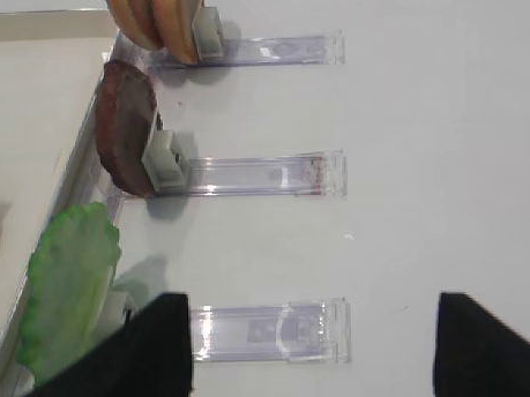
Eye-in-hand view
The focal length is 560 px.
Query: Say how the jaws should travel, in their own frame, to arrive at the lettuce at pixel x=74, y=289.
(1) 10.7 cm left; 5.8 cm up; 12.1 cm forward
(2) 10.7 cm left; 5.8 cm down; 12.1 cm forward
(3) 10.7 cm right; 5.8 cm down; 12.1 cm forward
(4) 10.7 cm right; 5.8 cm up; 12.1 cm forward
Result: (2) 10.7 cm left; 5.8 cm down; 12.1 cm forward
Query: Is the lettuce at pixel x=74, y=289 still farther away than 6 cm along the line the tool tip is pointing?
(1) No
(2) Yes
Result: (2) Yes
